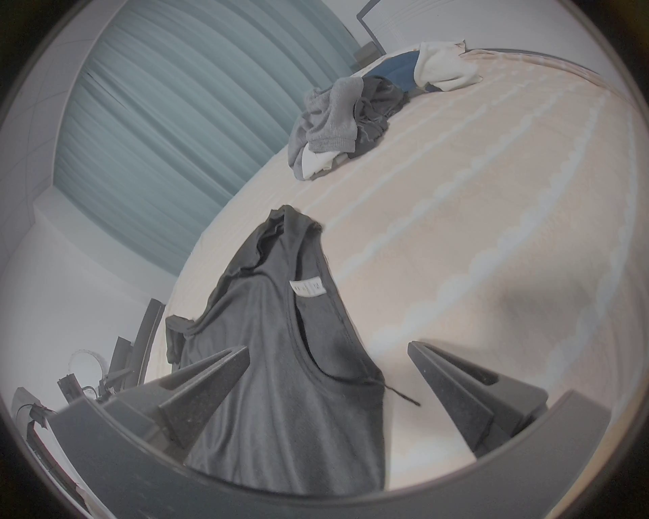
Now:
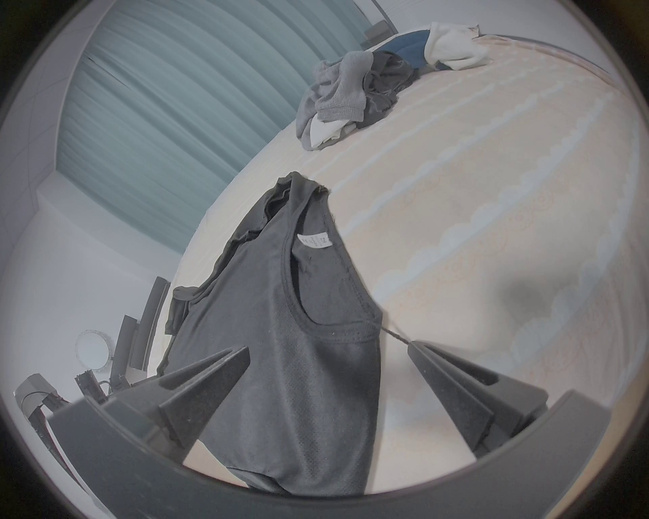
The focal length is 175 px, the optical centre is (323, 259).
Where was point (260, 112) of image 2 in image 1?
[254, 135]
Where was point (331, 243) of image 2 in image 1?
[324, 290]
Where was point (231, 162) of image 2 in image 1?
[225, 185]
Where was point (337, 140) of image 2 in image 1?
[329, 171]
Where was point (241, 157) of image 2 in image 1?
[235, 181]
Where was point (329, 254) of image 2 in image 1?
[322, 303]
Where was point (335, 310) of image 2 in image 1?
[330, 363]
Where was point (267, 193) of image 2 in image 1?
[259, 227]
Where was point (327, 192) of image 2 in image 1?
[320, 229]
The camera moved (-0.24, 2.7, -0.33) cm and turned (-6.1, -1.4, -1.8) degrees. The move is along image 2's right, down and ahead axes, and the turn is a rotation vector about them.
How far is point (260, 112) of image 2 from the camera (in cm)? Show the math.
In image 1: (254, 135)
Lens distortion: too large to triangulate
Estimated depth ~ 110.4 cm
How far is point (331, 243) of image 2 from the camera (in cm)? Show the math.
In image 1: (324, 290)
Lens distortion: small
Without the rotation = (324, 290) rotated by (6.1, 1.4, 1.8) degrees = (328, 271)
Disparity in y = 271 - 243 = 28 px
Pixels from centre = 271 - 259 = 12 px
Depth = (focal length * move down - pixels from centre * move ahead) / disparity = (175 * 2.7 - 12 * (-0.33)) / 28 = (472.5 - (-3.96)) / 28 = 476.46 / 28 = 17.0 cm
